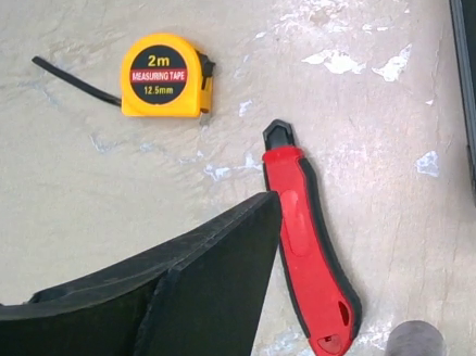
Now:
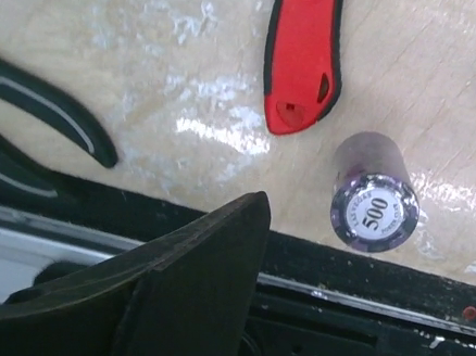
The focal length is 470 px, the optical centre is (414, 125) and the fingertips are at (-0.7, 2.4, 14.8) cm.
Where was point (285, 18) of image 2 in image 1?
[294, 277]
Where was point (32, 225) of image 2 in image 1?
out of view
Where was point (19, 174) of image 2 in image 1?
out of view
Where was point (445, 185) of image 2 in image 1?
out of view
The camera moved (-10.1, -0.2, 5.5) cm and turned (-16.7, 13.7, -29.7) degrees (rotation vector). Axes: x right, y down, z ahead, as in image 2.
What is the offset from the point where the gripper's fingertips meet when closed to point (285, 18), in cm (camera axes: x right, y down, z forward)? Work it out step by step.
Match in image 1: (294, 277)
Lens distortion: small
With the camera's turn undone = (294, 277) rotated by (16.7, -13.7, 29.7) degrees = (143, 34)
Shift in x = 143 - 285 = -142 px
Pixels from centre = 143 - 414 = -271 px
Depth = (focal length * move right - pixels from centre * move ahead) / shift = (470 * (-10.1) - (-271) * 5.5) / (-142) = (-4747 - (-1490.5)) / (-142) = -3256.5 / (-142) = 22.9 cm
Right of the camera = (x - centre x) * depth / focal length = (285 - 414) * 22.9 / 470 = -6.3 cm
Down from the camera = (y - centre y) * depth / focal length = (18 - 125) * 22.9 / 470 = -5.2 cm
From the fingertips = (right, down, depth) - fingertips = (-6.3, -5.2, 22.9) - (-0.7, 2.4, 14.8) = (-5.6, -7.6, 8.1) cm
If I closed now, would that point be between the fingertips? no
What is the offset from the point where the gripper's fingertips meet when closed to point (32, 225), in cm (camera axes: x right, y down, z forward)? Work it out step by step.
Match in image 1: out of view, so can't triangulate
Estimated depth: about 26.4 cm
Right of the camera: about -21.8 cm
Down from the camera: about 5.7 cm
From the fingertips = (right, down, depth) - fingertips = (-21.8, 5.7, 26.4) - (-0.7, 2.4, 14.8) = (-21.1, 3.3, 11.6) cm
If I closed now, would that point be between the fingertips? no
